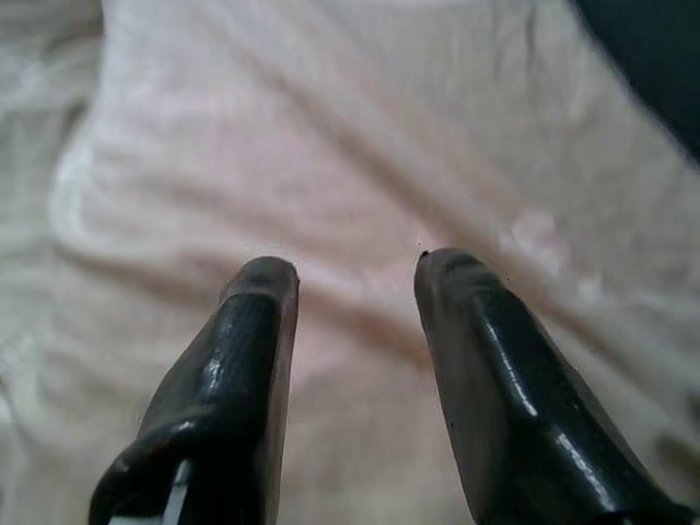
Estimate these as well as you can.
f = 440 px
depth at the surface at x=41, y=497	176 millimeters
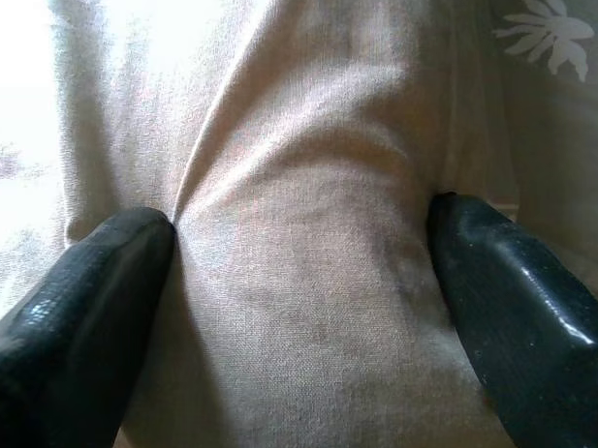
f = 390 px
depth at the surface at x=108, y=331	65 millimeters
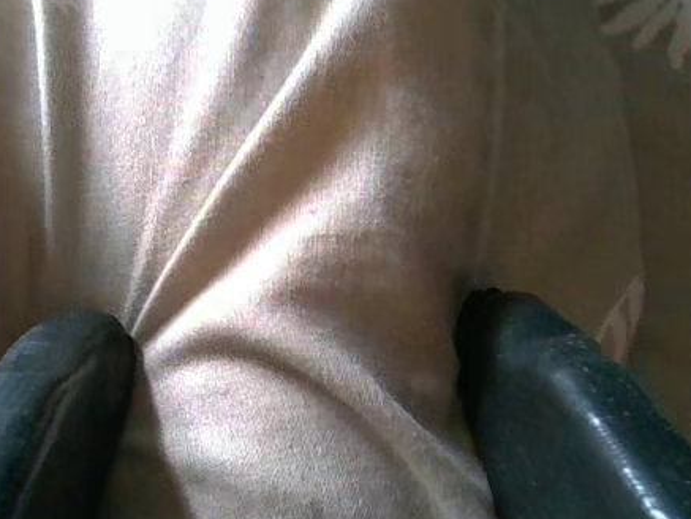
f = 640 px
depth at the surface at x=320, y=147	88 millimeters
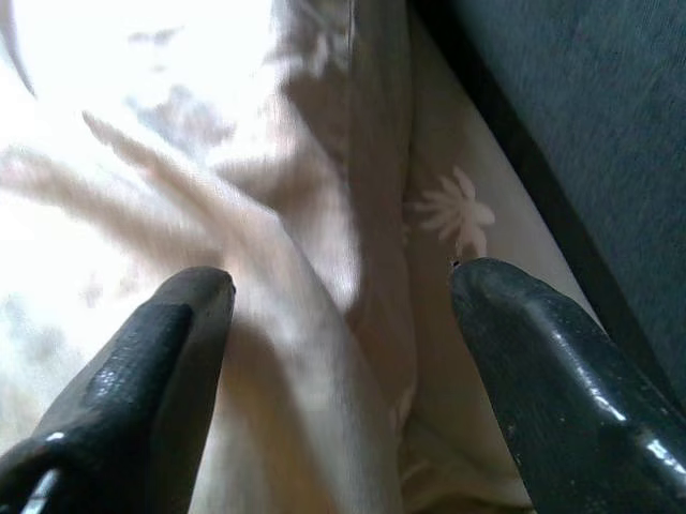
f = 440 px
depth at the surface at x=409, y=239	274 millimeters
